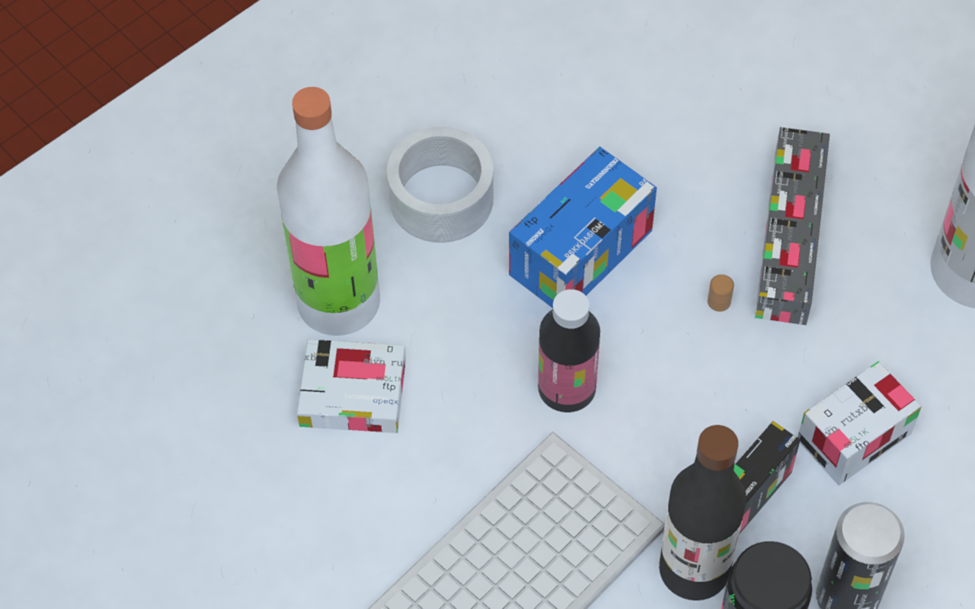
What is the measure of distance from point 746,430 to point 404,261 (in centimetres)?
35.0

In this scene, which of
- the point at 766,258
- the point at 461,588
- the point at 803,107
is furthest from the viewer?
the point at 803,107

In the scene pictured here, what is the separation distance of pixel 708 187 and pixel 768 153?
7.1 centimetres

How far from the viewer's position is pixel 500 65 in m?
2.010

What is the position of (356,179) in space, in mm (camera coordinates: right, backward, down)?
(-108, -1696, -103)

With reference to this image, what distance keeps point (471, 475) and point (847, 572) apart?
0.344 metres

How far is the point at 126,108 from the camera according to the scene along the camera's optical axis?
6.521ft

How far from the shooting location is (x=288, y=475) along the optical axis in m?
1.784

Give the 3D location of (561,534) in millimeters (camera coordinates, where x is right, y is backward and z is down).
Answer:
(62, -1734, 194)

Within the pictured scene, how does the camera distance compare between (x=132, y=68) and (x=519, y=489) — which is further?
(x=132, y=68)

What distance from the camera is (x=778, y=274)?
1.837 meters

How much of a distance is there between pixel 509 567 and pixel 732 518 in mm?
215

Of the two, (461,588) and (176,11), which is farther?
(176,11)

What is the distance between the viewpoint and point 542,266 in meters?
1.823

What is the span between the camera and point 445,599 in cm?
170.6

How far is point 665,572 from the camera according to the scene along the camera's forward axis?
171.2 cm

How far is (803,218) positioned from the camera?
1867mm

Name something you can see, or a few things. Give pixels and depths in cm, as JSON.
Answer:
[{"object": "cylinder", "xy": [720, 292], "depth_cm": 183.7}]
